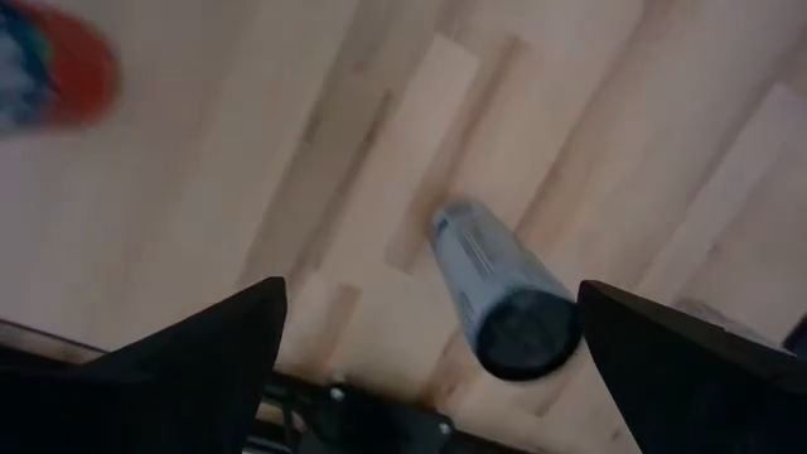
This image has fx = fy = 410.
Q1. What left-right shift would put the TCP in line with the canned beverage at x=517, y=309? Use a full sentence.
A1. To be in line with the canned beverage at x=517, y=309, the fingertips should slide 42 mm right.

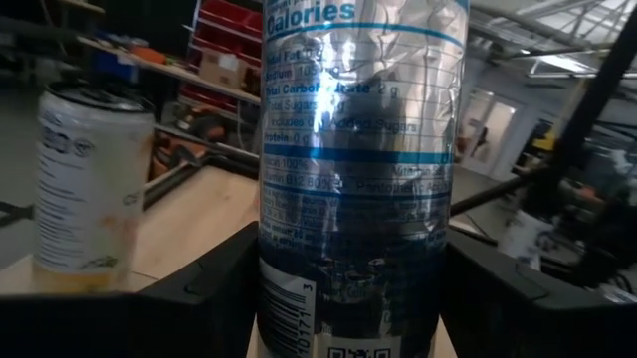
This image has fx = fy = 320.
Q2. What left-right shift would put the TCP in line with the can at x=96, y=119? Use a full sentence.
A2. To be in line with the can at x=96, y=119, the fingertips should slide 128 mm left.

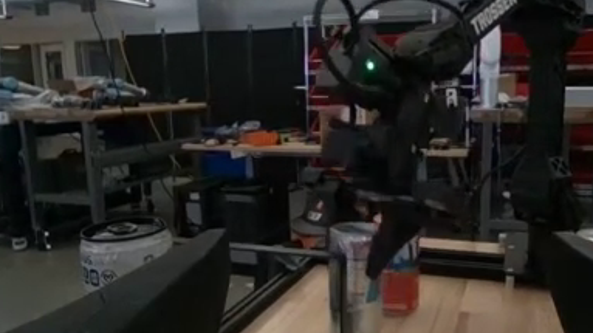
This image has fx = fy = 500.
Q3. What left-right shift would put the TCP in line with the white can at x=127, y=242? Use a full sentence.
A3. To be in line with the white can at x=127, y=242, the fingertips should slide 154 mm left.

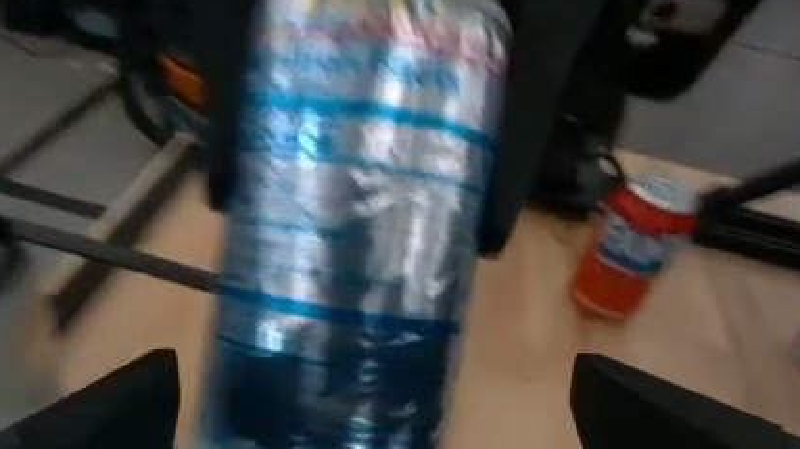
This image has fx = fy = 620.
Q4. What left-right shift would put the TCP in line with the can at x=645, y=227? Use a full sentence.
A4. To be in line with the can at x=645, y=227, the fingertips should slide 230 mm right.

